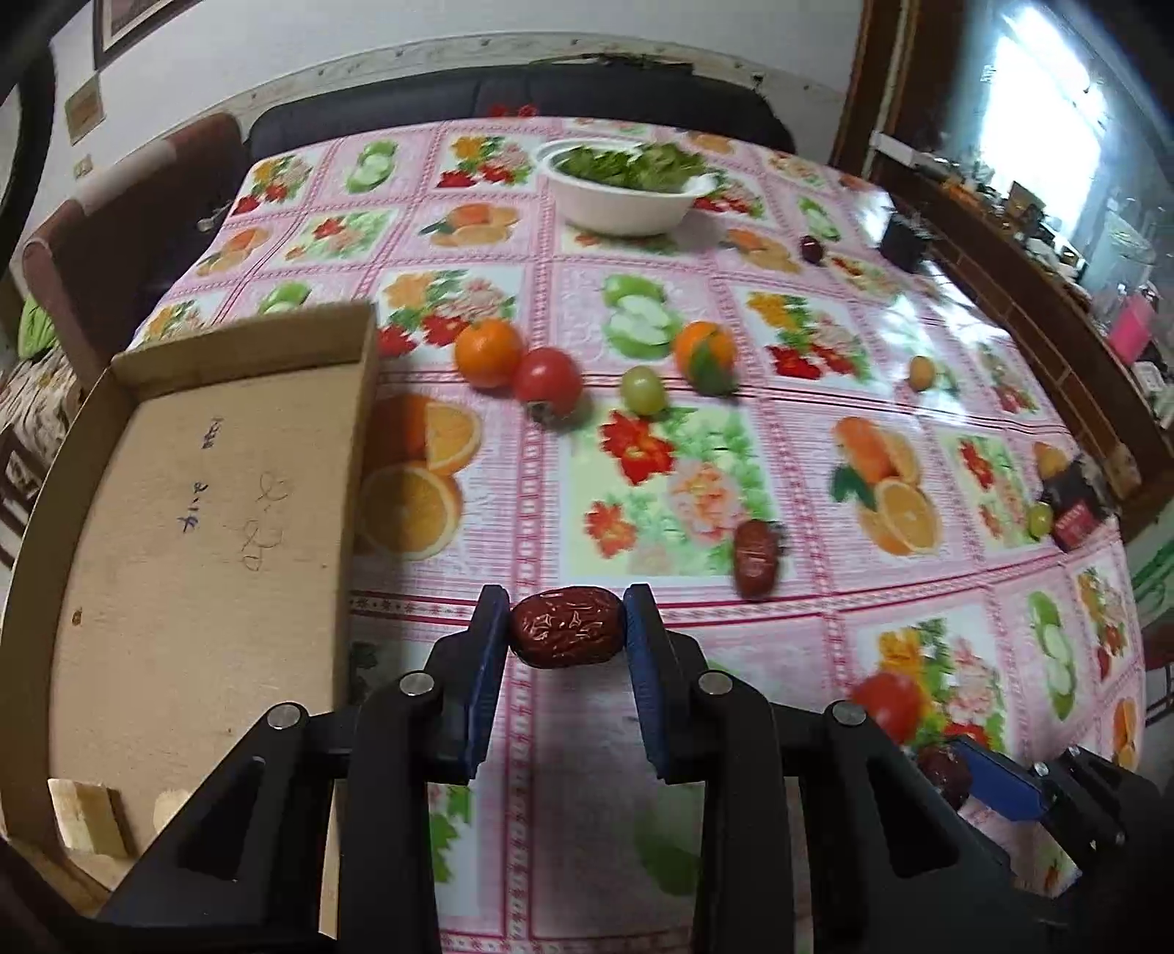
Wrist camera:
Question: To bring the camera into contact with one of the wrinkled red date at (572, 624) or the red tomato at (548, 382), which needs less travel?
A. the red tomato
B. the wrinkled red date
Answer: B

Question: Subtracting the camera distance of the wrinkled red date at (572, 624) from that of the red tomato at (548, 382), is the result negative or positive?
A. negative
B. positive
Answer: B

